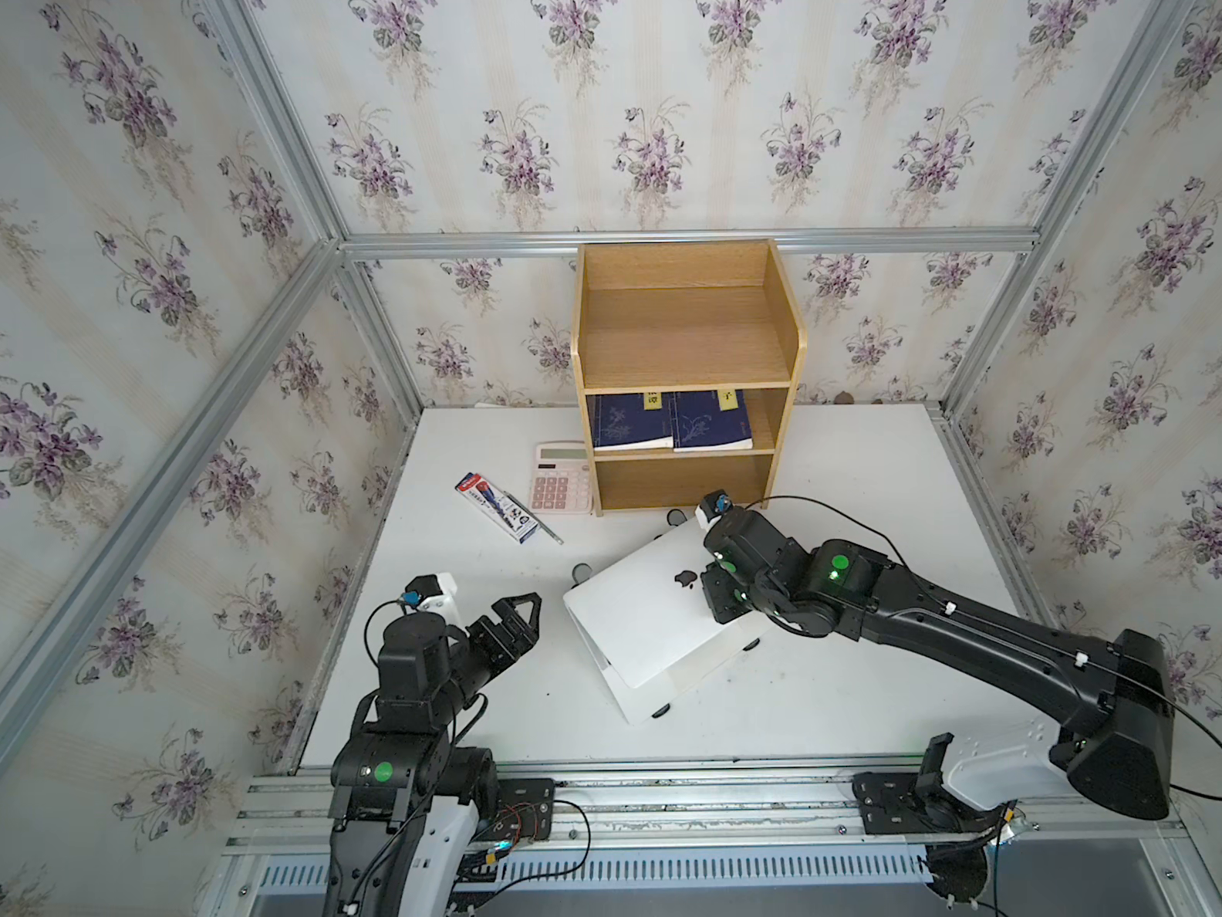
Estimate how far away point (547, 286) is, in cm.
105.5
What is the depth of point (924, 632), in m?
0.473
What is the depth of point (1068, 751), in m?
0.471
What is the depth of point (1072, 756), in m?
0.454
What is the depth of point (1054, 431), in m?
0.992
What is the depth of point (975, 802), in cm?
61.9
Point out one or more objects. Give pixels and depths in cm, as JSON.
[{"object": "wooden shelf unit", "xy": [722, 319], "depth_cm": 91.5}]
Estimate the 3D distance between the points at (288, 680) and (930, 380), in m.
1.321
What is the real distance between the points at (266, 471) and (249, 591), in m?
0.168
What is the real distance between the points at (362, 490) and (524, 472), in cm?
30.3
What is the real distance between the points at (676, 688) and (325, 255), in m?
0.870
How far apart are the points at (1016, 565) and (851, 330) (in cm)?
54.1
